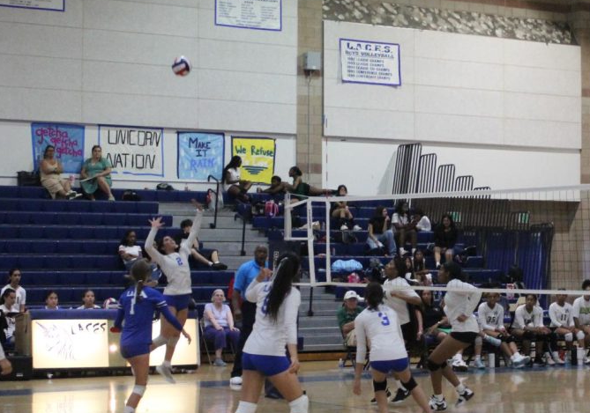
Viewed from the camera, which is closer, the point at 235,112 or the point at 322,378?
the point at 322,378

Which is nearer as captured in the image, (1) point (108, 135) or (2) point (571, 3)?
(1) point (108, 135)

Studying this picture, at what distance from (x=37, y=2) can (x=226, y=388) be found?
1110 centimetres

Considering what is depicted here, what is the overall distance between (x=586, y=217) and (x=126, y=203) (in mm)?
12119

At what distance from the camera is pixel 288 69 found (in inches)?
1063

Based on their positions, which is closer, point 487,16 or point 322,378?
point 322,378

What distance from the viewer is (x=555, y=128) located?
99.0 feet

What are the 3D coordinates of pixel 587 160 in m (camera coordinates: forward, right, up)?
(30.61, 7.28, 1.14)

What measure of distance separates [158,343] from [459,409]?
340cm

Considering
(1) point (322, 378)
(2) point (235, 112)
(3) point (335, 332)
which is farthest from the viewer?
(2) point (235, 112)

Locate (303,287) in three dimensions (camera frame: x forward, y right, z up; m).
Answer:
(22.91, 0.16, -1.49)

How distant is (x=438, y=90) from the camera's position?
28.8 meters

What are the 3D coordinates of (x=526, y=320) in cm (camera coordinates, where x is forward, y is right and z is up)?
(2046, 383, -190)

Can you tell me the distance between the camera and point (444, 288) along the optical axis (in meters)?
14.3

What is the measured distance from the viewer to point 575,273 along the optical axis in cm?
2851

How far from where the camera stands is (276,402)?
14951 mm

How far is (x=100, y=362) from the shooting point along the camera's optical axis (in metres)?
18.8

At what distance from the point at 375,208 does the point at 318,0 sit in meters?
4.85

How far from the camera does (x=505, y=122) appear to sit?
29.6 metres

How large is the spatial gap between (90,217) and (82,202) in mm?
433

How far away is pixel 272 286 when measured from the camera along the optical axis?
30.9 feet

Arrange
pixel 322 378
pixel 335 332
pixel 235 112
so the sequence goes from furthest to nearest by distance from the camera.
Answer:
pixel 235 112 > pixel 335 332 > pixel 322 378

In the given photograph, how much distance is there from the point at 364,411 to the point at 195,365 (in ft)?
20.0
